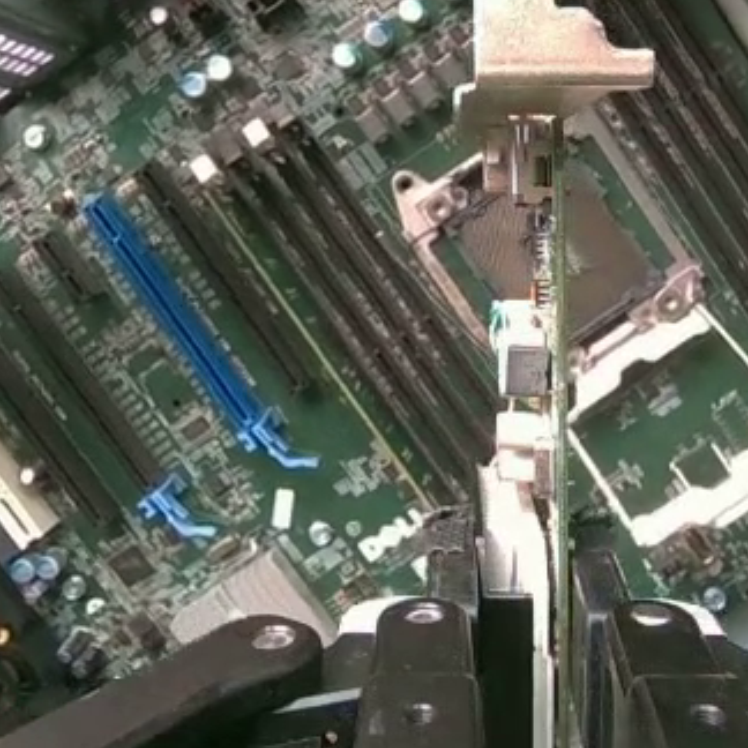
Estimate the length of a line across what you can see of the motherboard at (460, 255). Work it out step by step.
Actual span ≈ 30.5 cm
Endpoints: (7, 572), (744, 58)
Span in pixels = sqrt((744 - 7)^2 + (572 - 58)^2) = 899 px
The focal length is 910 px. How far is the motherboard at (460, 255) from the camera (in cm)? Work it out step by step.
Distance = focal length * actual span / span in pixels = 910 * 30.5 / 899 = 30.9 cm
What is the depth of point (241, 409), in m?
0.304
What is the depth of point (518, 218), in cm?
30.5
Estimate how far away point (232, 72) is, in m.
0.300
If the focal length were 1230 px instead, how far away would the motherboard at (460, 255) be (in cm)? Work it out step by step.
Distance = focal length * actual span / span in pixels = 1230 * 30.5 / 899 = 41.7 cm
